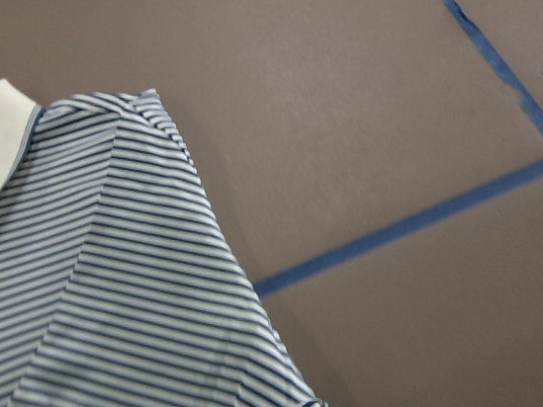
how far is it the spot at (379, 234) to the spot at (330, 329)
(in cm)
6.3 centimetres
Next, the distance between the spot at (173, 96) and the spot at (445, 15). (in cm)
20.6 centimetres
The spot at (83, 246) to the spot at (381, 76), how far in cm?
22.6 centimetres
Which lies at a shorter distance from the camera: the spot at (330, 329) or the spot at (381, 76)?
The spot at (330, 329)
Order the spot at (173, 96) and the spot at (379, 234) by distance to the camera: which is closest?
The spot at (379, 234)
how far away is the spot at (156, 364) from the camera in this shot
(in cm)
24.7 centimetres
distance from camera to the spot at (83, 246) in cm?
28.4 centimetres
